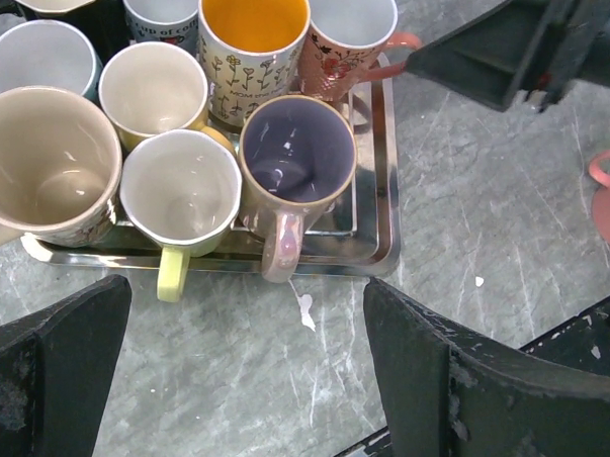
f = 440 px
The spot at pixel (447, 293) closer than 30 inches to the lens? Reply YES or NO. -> YES
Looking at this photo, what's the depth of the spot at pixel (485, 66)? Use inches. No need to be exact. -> 11 inches
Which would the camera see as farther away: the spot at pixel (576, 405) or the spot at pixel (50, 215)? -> The spot at pixel (50, 215)
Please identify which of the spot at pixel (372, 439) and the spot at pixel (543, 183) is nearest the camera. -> The spot at pixel (372, 439)
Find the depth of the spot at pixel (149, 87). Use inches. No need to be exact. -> 14 inches
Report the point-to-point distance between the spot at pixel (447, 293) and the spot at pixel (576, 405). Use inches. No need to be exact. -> 16 inches
